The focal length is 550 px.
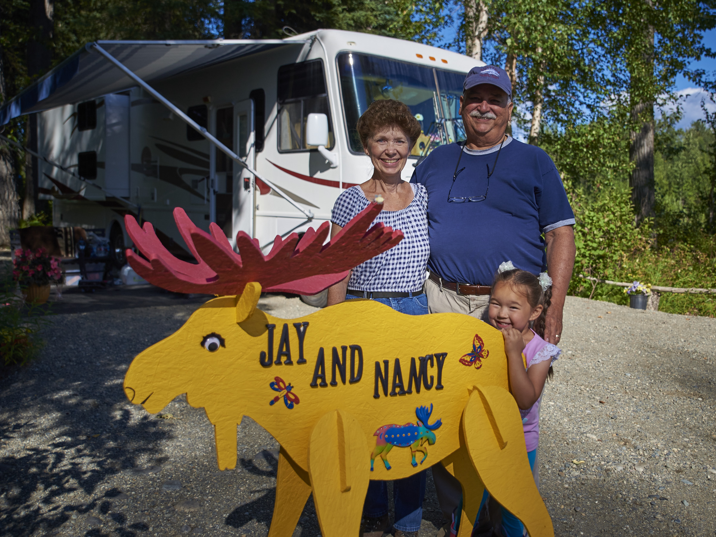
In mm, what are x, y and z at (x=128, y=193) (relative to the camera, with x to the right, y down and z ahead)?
(-3950, -1287, 9368)

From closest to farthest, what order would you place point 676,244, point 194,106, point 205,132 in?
point 205,132, point 194,106, point 676,244

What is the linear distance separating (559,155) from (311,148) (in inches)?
209

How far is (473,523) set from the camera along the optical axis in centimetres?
212

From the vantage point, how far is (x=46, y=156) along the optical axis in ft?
38.6

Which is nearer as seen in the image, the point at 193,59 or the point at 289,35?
the point at 193,59

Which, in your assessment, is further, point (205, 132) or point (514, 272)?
point (205, 132)

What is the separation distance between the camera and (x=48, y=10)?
1377 centimetres

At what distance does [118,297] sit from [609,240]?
289 inches

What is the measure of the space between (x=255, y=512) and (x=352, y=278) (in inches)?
53.4

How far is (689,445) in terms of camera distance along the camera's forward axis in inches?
143

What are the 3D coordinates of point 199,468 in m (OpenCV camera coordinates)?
(-0.92, 1.16, 3.16)

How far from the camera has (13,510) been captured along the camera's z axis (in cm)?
264

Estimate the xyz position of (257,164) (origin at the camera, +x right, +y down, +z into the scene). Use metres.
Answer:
(-1.32, -1.36, 7.14)

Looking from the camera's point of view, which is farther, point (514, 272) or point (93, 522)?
point (93, 522)

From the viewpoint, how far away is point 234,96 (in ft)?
24.1

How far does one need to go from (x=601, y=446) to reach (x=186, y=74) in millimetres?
7304

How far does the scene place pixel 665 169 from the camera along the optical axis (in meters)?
34.7

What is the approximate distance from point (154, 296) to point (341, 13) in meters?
9.46

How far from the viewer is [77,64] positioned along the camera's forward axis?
549cm

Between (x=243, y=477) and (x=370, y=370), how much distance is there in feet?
5.46

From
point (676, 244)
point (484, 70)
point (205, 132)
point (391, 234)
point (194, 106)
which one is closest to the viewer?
point (391, 234)

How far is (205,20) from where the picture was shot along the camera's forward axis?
15.7m
